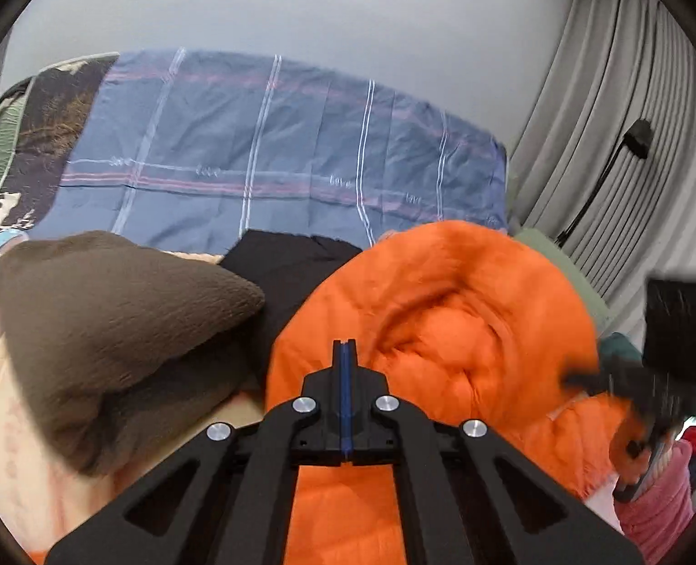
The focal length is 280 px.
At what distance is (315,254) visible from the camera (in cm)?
35.6

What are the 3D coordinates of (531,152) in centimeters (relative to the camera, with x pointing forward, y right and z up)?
(114.6, 97.8, 68.5)

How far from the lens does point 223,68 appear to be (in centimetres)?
58.0

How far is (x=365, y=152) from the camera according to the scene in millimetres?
787

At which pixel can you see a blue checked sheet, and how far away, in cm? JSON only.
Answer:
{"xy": [276, 154], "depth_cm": 69.1}

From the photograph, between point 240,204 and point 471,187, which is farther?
point 471,187

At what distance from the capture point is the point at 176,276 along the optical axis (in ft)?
0.612

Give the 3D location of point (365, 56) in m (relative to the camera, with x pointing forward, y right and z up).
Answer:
(0.757, 0.066, 0.797)

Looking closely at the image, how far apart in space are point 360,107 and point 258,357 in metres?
0.809

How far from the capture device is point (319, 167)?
2.424 ft

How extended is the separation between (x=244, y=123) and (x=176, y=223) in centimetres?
33.3

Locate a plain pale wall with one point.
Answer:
[349,22]

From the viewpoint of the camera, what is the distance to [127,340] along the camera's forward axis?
0.142 meters

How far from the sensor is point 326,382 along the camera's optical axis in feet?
0.316

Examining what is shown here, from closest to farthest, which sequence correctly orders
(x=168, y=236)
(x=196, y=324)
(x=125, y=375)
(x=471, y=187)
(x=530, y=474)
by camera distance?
(x=530, y=474) → (x=125, y=375) → (x=196, y=324) → (x=168, y=236) → (x=471, y=187)

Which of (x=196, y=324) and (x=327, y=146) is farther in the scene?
(x=327, y=146)

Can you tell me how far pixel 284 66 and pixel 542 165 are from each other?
126.3 cm

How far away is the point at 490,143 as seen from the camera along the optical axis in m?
0.973

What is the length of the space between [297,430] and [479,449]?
5.0 cm
